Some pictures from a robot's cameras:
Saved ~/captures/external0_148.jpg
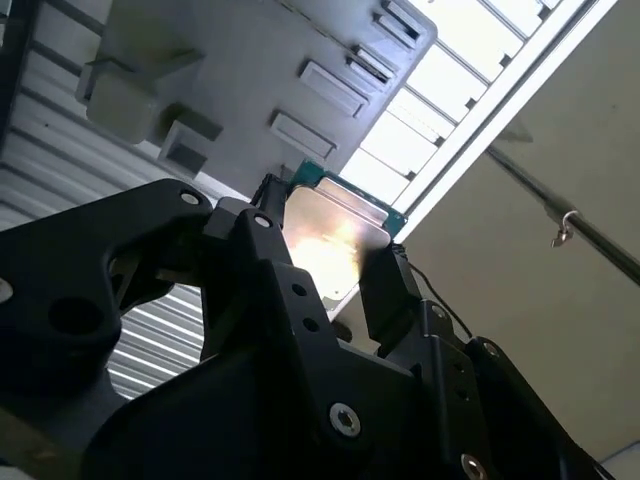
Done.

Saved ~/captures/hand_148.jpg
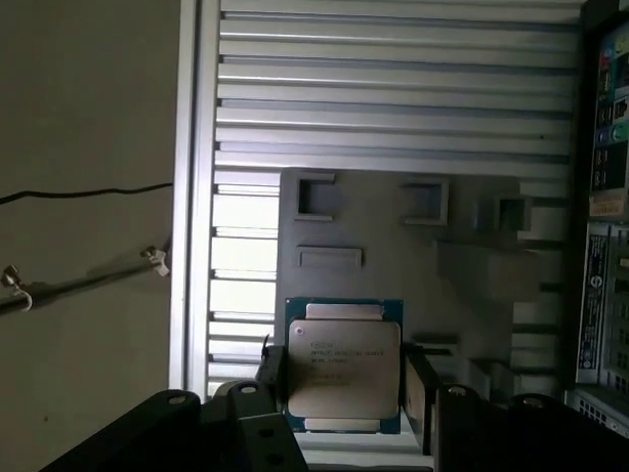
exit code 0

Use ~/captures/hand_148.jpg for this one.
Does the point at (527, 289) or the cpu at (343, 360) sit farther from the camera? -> The point at (527, 289)
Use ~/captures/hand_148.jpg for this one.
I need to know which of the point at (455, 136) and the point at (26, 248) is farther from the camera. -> The point at (26, 248)
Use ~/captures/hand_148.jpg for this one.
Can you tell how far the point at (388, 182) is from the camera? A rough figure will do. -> Approx. 366 mm
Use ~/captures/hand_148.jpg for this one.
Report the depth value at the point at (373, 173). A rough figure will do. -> Approx. 366 mm
